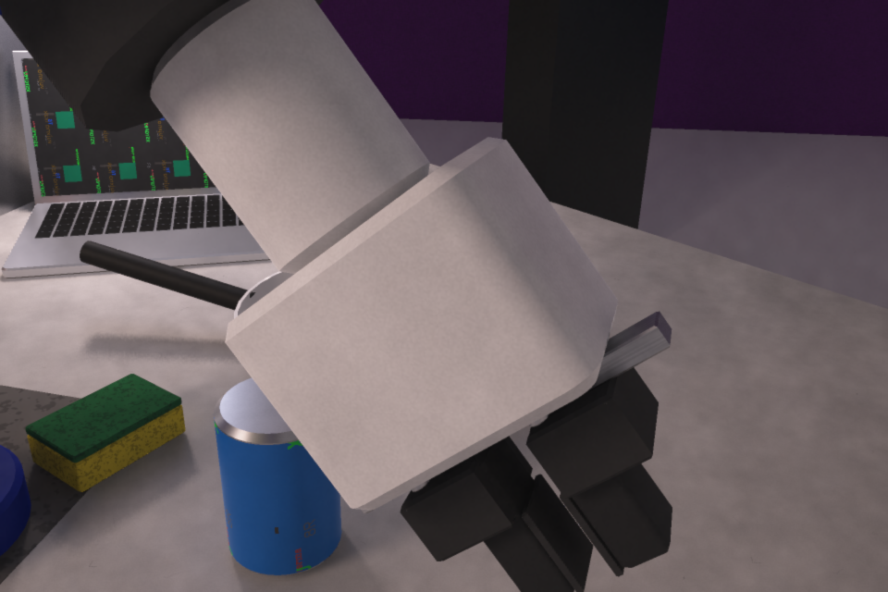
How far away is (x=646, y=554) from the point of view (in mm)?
200

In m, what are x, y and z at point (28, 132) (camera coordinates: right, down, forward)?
(-0.514, -0.202, 1.057)

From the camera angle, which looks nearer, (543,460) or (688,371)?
(543,460)

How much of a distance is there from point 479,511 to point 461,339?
0.168 ft

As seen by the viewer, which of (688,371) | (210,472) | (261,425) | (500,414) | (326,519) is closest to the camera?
(500,414)

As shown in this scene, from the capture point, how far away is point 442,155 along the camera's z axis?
339.7cm

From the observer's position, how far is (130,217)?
104.1 cm

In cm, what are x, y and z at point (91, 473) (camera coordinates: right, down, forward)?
(-25.0, 12.6, 60.7)

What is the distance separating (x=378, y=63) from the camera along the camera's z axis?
377.2 cm

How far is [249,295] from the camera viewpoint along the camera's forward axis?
795 mm

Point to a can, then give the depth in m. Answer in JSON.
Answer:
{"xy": [272, 488], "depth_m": 0.505}

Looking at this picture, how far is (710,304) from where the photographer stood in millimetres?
897

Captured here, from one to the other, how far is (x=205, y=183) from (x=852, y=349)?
0.789m

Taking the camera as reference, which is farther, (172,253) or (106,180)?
(106,180)

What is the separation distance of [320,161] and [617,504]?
0.338 feet

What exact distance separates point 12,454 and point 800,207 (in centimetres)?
285.4

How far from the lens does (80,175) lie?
108.2cm

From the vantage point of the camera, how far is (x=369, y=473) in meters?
0.194
